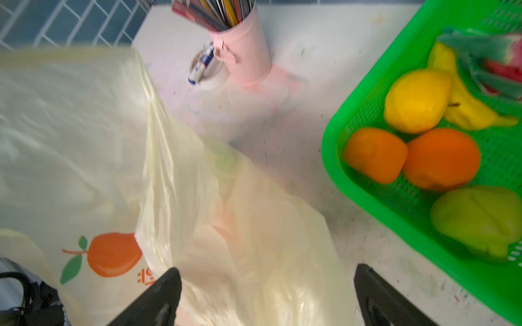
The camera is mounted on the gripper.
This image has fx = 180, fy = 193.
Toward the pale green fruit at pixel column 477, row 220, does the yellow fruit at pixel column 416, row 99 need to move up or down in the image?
down
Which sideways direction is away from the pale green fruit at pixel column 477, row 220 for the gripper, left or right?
left
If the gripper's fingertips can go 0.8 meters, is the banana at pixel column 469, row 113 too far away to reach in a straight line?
No
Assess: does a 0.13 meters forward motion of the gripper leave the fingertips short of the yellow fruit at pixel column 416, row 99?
Yes
